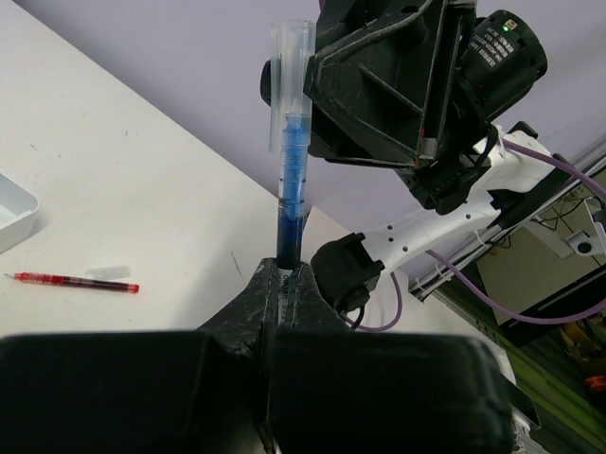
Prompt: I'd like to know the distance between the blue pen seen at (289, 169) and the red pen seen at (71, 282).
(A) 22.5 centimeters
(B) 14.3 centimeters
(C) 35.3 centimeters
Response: C

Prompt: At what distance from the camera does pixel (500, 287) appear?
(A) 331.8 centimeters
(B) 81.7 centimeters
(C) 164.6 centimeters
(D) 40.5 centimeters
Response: A

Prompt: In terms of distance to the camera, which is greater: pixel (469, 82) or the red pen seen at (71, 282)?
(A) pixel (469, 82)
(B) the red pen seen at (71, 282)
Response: B

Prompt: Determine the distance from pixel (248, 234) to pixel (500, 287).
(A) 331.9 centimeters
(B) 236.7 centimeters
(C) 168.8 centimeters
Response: A

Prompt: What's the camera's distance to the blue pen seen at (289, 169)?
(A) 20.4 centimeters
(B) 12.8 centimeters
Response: B

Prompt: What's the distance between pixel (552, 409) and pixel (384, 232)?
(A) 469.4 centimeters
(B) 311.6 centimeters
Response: B

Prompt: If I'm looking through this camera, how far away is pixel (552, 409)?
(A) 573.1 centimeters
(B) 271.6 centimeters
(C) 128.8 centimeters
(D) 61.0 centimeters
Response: B

